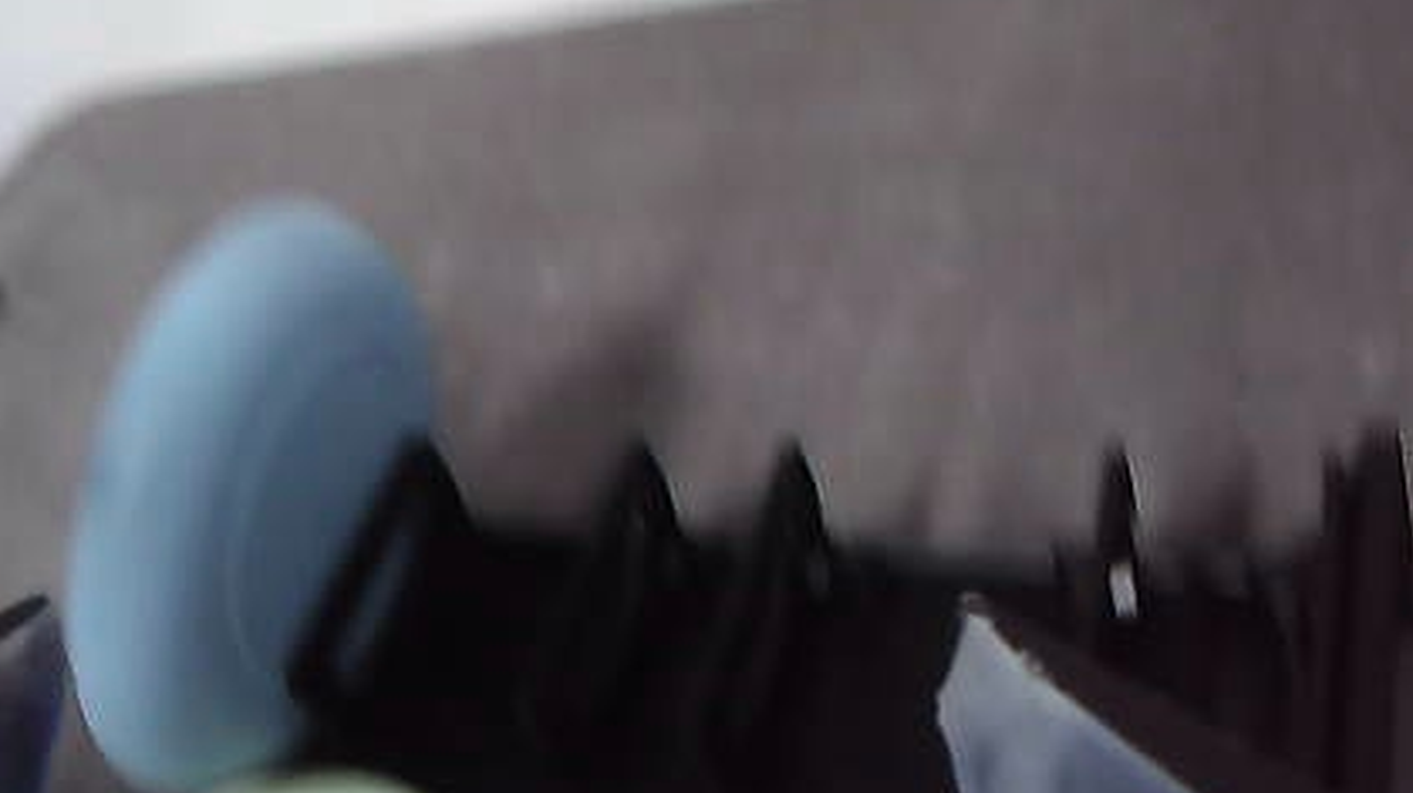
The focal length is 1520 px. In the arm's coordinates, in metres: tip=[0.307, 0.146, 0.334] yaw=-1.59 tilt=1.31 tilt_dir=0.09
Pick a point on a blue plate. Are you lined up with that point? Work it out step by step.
Blue plate: pixel (247, 484)
Spot straight below the gripper: below the picture
Offset right in the picture ≈ -0.146 m
Offset up in the picture ≈ 0.242 m
Picture right, in the arm's axes = (cos(yaw), sin(yaw)) = (cos(-1.59), sin(-1.59)) = (-0.019, -1.000)
Picture up, in the arm's axes = (-sin(yaw), cos(yaw)) = (1.000, -0.019)
Move = offset right × picture right + offset up × picture up = -0.146 × (-0.019, -1.000) + 0.242 × (1.000, -0.019) = (0.245, 0.141) m
Target = tip + move = (0.307, 0.146) + (0.245, 0.141) = (0.552, 0.287) m
Length of the move = √(0.245² + 0.141²) = 0.283 m
Lined up (within 0.02 m)? 0.283 ≥ 0.02, so no
